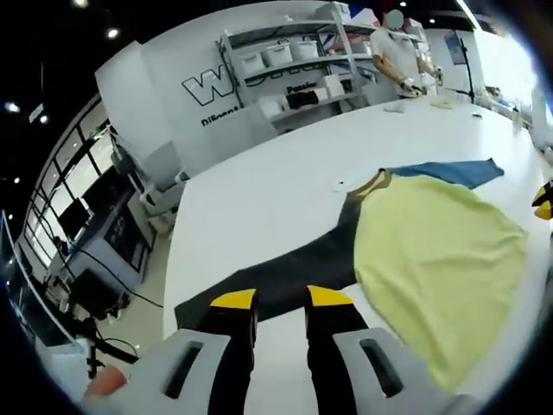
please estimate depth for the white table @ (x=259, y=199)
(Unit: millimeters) approximately 486 millimeters
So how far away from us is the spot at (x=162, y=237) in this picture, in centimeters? approximately 200.8 centimeters
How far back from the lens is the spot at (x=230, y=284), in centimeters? approximately 29.1 centimeters
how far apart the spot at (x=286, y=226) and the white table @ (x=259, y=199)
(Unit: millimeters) approximately 145 millimeters
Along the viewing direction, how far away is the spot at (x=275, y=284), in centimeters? approximately 26.7 centimeters
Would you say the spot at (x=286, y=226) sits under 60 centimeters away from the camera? yes
